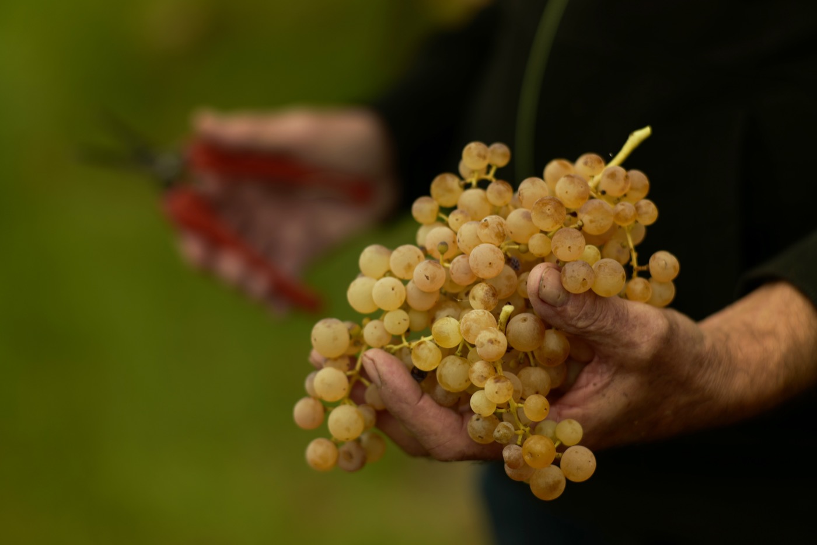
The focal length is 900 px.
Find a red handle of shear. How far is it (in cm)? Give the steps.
Position in the image: (275, 170)
Opposite edges: (187, 152), (372, 191)
Apparent size = √((372 - 187)² + (191 - 152)²) = 189 px
Real size ≈ 12.5 cm
Distance from the camera = focal length · real size / apparent size = 900 · 12.5 / 189 = 59.5 cm
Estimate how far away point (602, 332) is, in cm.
29.2
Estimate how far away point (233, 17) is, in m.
0.79
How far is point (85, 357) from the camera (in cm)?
78.8
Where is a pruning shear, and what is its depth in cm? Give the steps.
Position in the image: (227, 170)
Opposite edges: (90, 148), (365, 204)
Apparent size = √((365 - 90)² + (204 - 148)²) = 281 px
Real size ≈ 18.2 cm
Distance from the camera = focal length · real size / apparent size = 900 · 18.2 / 281 = 58.3 cm
